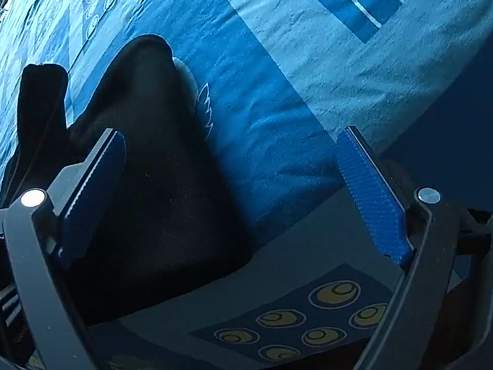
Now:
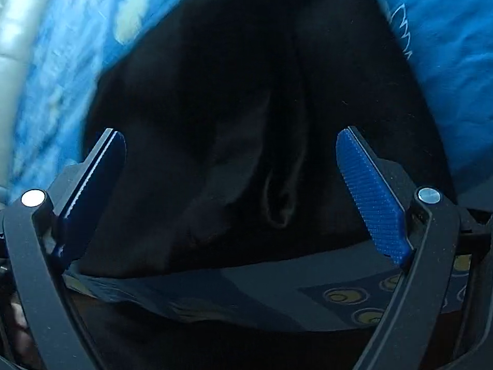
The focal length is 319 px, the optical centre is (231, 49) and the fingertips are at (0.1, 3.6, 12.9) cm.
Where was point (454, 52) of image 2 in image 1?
[245, 119]
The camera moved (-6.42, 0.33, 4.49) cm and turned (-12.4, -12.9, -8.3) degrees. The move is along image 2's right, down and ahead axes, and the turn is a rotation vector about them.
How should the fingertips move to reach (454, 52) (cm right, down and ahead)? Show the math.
Match in image 1: (245, 119)
Lens distortion: too large to triangulate
Estimated depth ~ 12.6 cm
Right of the camera ~ 10.7 cm
Down from the camera ~ 0.1 cm
Offset = (right, down, depth) - fingertips = (10.7, 0.1, 12.6) - (0.1, 3.6, 12.9) = (10.6, -3.5, -0.3) cm
Would closing now pinch that exact spot? no
